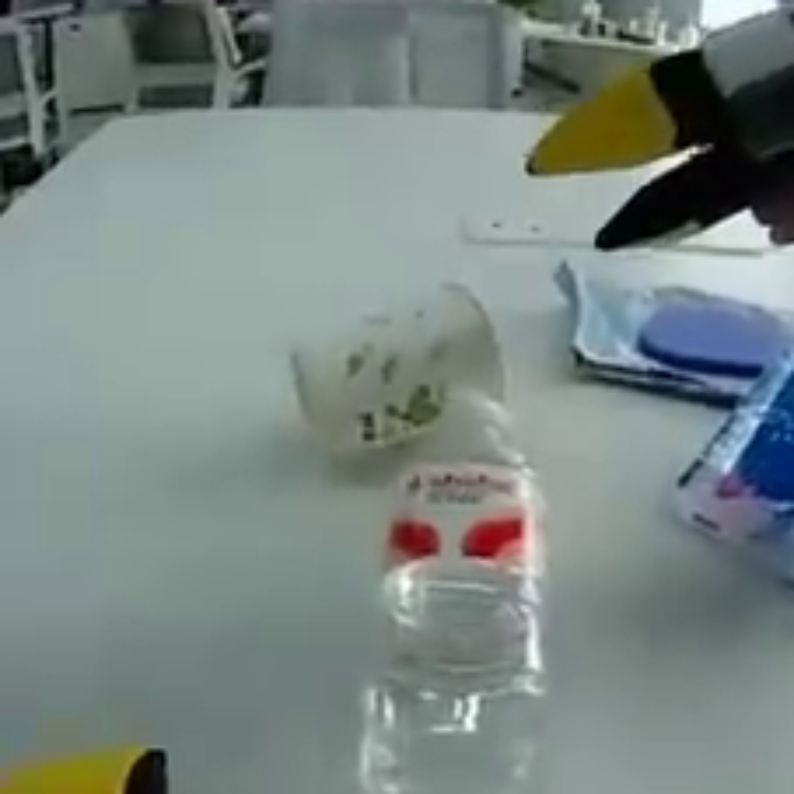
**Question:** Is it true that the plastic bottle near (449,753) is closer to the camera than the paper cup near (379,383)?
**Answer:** Yes.

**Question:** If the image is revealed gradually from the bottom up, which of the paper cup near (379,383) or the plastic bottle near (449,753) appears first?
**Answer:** The plastic bottle.

